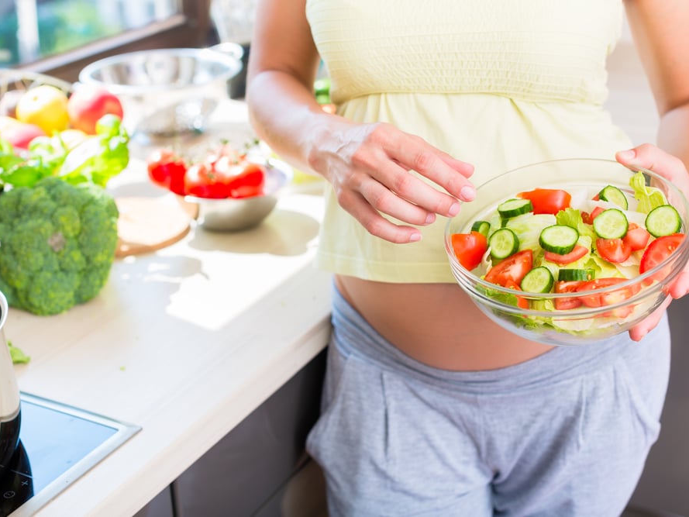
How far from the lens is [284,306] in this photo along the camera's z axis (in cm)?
124

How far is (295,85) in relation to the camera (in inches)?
45.5

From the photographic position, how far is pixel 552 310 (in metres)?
0.84

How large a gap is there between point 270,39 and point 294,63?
0.16 feet

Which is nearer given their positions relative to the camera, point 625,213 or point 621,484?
point 625,213

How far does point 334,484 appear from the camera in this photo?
1.23 meters

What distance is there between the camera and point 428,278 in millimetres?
1048

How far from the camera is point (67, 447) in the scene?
0.95 m

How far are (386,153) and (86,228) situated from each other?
1.76 feet

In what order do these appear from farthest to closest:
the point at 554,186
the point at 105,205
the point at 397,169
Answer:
the point at 105,205 > the point at 554,186 > the point at 397,169

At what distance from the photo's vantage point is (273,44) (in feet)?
3.88

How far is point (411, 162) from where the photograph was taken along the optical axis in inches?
33.2

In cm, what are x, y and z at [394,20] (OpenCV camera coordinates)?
(6, -28, 101)

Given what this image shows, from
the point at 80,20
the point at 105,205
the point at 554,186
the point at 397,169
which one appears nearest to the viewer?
the point at 397,169

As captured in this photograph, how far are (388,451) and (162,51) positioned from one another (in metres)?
1.17

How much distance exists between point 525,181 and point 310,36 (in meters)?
0.37

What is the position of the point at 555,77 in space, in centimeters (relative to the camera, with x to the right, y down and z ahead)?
(25, -21, 101)

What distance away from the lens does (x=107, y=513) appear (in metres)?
0.89

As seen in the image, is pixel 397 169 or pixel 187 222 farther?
pixel 187 222

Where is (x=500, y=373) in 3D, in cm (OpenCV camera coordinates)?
(20, 15, 110)

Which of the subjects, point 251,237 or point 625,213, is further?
point 251,237

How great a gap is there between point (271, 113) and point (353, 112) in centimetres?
11

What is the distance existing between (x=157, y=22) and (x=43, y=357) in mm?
1391
